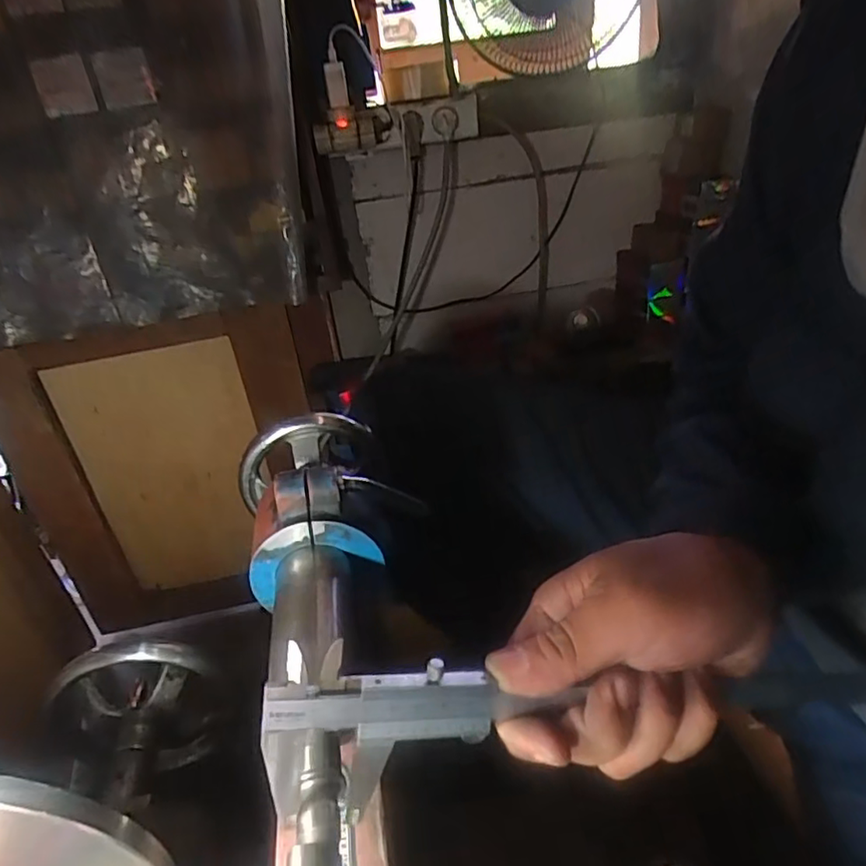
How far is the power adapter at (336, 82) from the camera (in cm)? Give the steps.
Edges: (332, 61), (340, 109)
True size ≈ 6.8 cm
Size in the image = √((340 − 332)² + (109 − 61)²) = 49 px
Focal length ≈ 600 px
Depth = focal length × true size / size in the image = 600 × 6.8 / 49 = 83.3 cm
